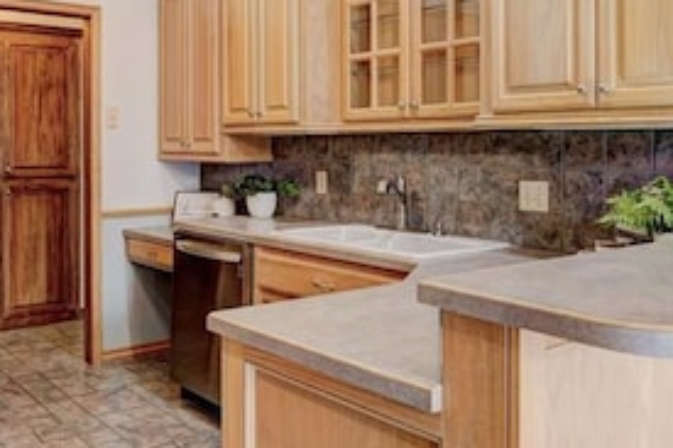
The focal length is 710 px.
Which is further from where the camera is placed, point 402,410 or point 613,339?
point 402,410

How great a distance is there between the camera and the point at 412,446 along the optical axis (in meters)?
1.24

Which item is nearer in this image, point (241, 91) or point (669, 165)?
point (669, 165)

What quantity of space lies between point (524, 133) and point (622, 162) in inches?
16.0

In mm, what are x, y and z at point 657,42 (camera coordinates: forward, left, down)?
(2144, -889, -525)

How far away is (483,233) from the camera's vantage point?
10.1 ft

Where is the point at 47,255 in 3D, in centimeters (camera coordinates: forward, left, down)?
(507, 216, 24)

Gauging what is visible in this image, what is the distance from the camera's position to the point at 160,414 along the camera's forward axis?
347 cm

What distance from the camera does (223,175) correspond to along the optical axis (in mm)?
4405

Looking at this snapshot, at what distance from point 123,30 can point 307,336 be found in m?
3.28

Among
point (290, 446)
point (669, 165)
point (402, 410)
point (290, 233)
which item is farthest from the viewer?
point (290, 233)

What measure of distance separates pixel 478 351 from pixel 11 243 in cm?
455

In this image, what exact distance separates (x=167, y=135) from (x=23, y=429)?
1.86 m

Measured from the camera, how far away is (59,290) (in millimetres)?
5166

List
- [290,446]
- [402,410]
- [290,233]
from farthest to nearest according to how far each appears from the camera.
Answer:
[290,233] > [290,446] > [402,410]

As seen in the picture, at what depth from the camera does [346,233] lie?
348 centimetres

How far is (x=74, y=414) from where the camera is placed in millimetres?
3412

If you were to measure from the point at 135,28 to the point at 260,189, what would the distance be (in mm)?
1323

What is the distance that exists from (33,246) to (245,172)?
6.20ft

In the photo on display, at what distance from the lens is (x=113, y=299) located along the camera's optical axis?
4.20 m

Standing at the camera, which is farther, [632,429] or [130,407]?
[130,407]

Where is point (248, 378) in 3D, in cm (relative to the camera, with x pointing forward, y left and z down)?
(149, 19, 31)

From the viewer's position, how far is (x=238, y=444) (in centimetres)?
151
